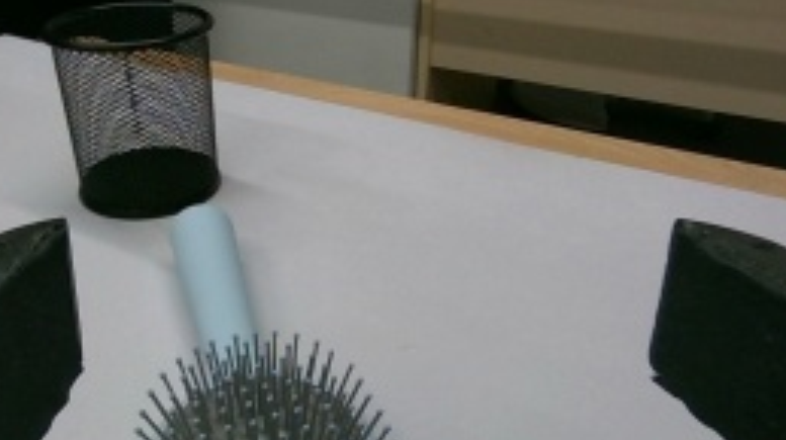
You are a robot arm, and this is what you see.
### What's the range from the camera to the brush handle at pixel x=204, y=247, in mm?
roughly 281 millimeters

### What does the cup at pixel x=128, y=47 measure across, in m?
roughly 0.074 meters

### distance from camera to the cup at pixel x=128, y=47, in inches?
roughly 12.3 inches

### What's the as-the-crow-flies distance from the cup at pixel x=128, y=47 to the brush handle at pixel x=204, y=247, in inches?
roughly 4.2 inches

